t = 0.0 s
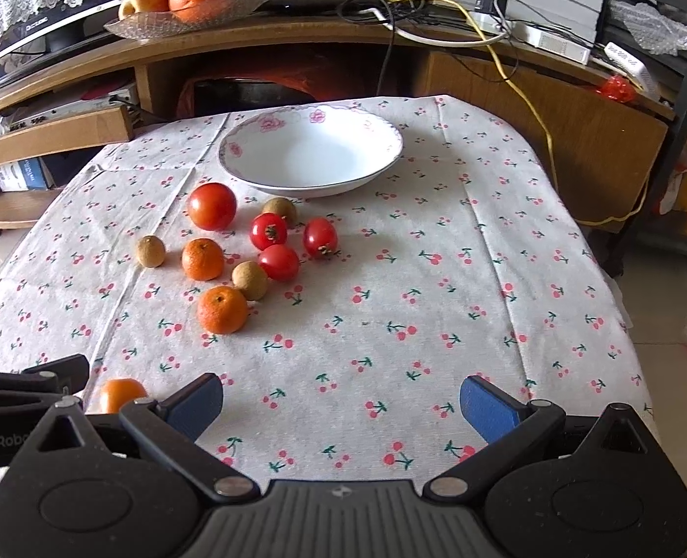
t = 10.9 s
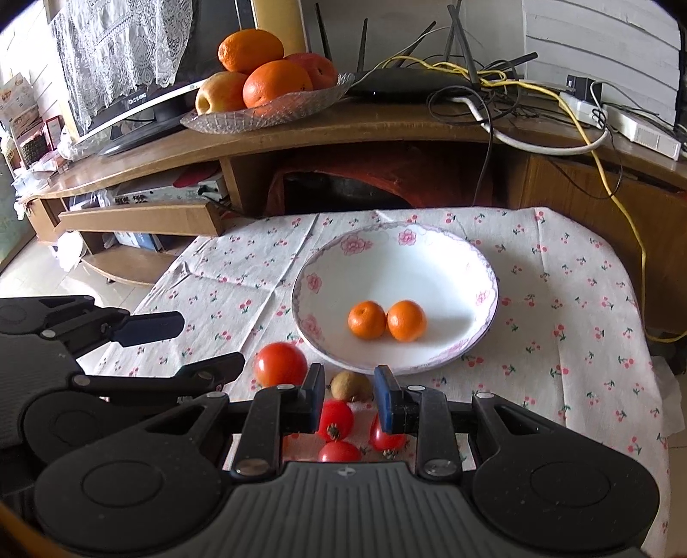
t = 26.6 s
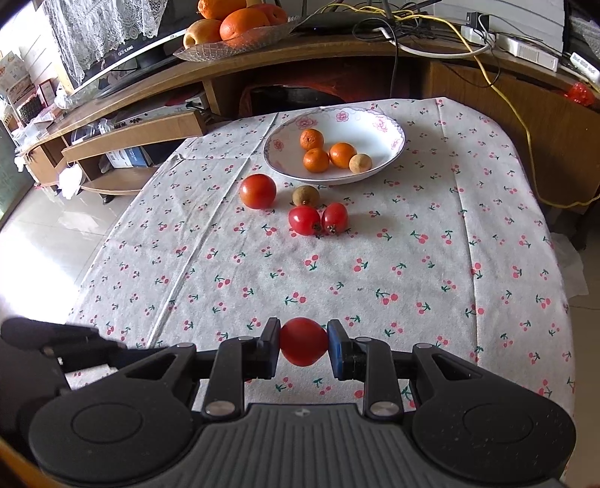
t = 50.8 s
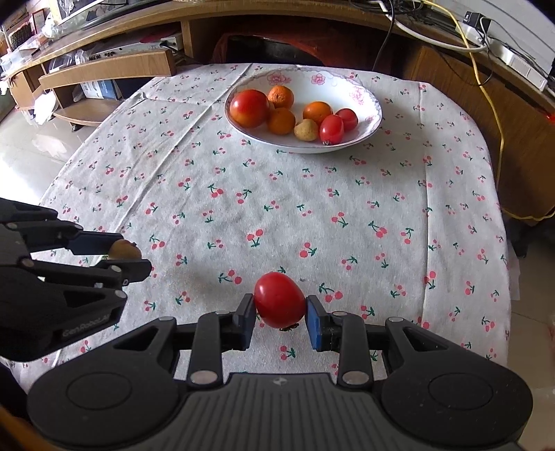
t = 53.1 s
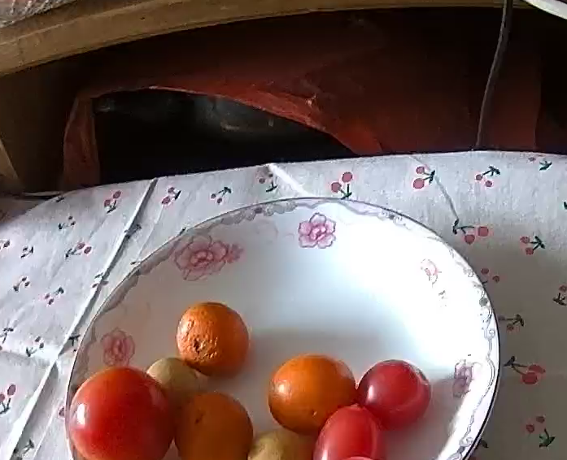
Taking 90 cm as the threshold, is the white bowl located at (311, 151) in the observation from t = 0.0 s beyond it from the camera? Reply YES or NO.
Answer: NO
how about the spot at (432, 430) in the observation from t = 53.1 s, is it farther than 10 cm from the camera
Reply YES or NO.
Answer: YES
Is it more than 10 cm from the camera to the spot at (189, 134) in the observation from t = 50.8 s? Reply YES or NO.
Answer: YES
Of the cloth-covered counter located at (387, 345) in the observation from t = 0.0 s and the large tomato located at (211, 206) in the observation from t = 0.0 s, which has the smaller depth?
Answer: The cloth-covered counter
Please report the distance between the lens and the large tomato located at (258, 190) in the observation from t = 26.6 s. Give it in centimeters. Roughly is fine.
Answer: 30 cm
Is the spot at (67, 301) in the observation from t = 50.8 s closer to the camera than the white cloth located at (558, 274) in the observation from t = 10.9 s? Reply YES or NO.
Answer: YES
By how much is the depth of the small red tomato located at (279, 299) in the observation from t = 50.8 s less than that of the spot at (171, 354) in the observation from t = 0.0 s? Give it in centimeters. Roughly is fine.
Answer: 9 cm
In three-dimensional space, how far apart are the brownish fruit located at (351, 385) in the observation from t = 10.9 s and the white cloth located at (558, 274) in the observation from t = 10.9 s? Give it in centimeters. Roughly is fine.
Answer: 25 cm
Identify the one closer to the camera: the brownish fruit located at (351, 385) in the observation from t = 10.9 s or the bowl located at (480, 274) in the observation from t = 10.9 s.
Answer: The brownish fruit
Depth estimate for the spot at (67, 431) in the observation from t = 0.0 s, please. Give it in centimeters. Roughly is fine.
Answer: 6 cm
